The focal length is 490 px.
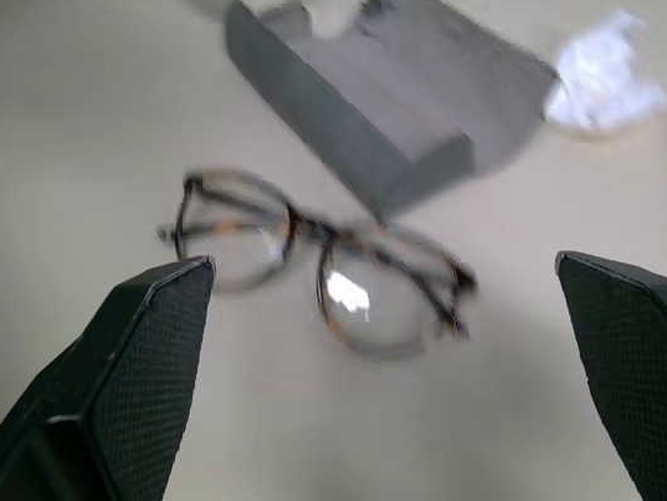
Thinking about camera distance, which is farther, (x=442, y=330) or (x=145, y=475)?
(x=442, y=330)

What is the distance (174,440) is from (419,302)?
134 mm

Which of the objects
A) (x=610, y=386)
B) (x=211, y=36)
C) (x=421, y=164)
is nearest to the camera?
(x=610, y=386)

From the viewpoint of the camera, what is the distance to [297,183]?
23.9cm

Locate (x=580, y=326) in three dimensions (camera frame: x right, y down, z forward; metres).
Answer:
(0.047, 0.014, 0.092)

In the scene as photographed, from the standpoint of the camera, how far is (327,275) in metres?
0.206

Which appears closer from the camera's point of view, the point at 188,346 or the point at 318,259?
the point at 188,346

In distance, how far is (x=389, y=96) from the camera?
282mm

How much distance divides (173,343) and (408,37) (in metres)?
0.285

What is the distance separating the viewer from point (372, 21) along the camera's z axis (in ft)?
1.070

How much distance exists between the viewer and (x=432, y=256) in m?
0.214

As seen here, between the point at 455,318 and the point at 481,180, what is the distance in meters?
0.085

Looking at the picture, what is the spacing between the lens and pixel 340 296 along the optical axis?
0.200 m

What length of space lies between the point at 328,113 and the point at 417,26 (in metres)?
0.115

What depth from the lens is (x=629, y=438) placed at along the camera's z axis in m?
0.076

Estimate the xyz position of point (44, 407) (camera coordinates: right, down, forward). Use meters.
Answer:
(-0.034, 0.018, 0.057)

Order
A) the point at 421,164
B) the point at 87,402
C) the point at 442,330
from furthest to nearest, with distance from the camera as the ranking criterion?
the point at 421,164
the point at 442,330
the point at 87,402

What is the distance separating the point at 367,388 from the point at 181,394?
0.104m

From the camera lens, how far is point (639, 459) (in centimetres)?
7.3

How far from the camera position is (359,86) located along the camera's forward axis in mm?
286

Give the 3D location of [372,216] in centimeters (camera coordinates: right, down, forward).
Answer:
(1.8, -1.6, 22.7)

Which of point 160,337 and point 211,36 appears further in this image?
point 211,36

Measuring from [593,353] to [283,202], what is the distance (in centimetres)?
16.5
